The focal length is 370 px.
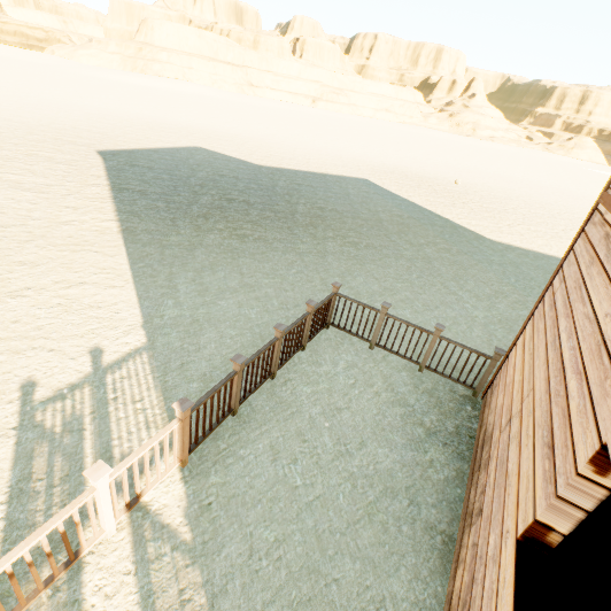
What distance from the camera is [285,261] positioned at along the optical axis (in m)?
10.1

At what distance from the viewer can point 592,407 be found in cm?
256

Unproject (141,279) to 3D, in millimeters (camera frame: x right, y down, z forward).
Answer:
(-3561, -559, 7937)

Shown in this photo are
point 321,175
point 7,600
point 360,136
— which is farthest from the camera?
point 360,136

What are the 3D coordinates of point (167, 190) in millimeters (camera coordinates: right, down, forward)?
(-5166, -4297, 13683)

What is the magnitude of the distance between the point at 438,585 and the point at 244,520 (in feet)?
7.02

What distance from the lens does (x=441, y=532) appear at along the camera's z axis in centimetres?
431

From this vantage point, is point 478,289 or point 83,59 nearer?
point 478,289

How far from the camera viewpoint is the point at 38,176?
12.5 metres

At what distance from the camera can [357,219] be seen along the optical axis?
14756 mm

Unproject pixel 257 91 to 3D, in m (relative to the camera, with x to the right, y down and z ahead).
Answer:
(-10.20, -45.54, 78.77)

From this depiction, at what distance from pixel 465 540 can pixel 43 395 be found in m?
5.53

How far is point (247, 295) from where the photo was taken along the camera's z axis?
8.16 meters

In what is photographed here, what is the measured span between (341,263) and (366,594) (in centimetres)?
815

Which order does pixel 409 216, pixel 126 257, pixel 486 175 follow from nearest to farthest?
pixel 126 257 → pixel 409 216 → pixel 486 175

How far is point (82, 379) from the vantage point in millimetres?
5275

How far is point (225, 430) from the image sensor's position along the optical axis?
4984mm

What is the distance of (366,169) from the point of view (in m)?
25.7

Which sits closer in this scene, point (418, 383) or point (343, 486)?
point (343, 486)

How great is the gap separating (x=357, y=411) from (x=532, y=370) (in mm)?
2476

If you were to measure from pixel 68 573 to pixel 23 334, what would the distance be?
4.00 meters

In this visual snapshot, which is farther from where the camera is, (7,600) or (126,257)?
(126,257)

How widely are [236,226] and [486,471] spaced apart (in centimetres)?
963
